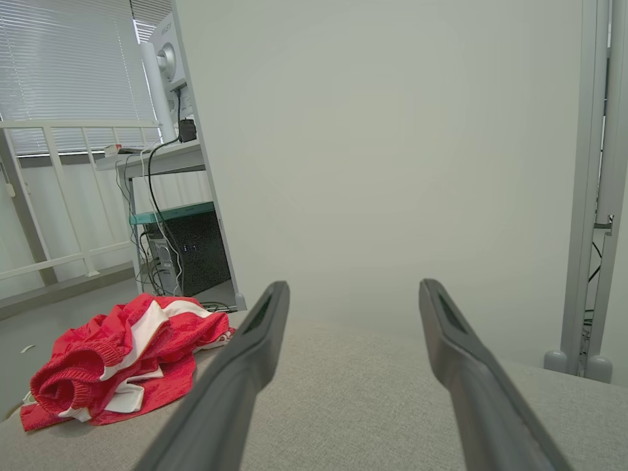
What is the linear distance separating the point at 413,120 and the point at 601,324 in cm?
51.7

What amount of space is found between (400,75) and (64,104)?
2034 mm

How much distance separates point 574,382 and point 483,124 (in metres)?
0.436

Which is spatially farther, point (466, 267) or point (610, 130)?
point (466, 267)

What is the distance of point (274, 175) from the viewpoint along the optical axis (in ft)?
2.899

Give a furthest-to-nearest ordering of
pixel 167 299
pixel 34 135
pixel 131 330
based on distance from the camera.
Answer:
1. pixel 34 135
2. pixel 167 299
3. pixel 131 330

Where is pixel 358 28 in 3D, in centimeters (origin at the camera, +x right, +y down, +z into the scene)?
(8.8, -41.9, 63.6)

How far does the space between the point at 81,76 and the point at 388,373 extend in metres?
2.346

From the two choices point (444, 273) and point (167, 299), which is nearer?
point (167, 299)

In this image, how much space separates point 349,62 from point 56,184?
6.258 feet

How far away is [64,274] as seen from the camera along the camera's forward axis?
189.8 centimetres

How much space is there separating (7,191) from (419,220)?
2.103 metres

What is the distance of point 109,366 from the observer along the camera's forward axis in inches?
14.85

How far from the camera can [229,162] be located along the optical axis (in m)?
0.958

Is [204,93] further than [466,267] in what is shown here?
Yes

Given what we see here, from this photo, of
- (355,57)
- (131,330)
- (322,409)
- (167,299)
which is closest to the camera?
(322,409)

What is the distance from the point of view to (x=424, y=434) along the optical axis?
0.950ft

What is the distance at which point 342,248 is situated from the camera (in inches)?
32.45

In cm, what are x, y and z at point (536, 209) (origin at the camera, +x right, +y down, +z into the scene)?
(39.8, -4.6, 53.5)

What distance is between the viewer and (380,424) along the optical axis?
312mm

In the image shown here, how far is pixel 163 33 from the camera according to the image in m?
1.065

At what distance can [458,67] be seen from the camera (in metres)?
0.555

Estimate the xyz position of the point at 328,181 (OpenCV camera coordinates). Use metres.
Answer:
(0.036, -0.132, 0.793)
